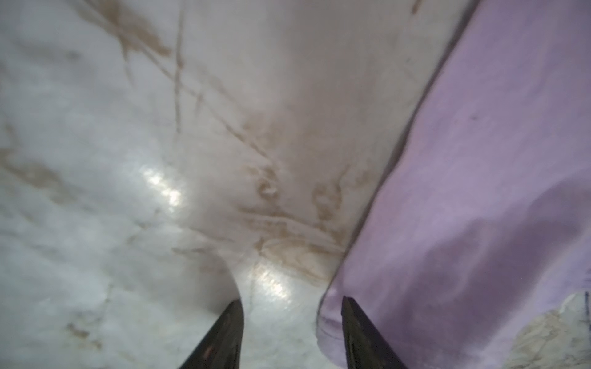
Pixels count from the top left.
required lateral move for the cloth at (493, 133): Right.
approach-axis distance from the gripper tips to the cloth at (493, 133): 3.1 centimetres.
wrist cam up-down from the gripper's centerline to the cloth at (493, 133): 6.9 centimetres up.
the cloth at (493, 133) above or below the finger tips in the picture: Above.
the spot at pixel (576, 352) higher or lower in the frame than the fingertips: Lower.
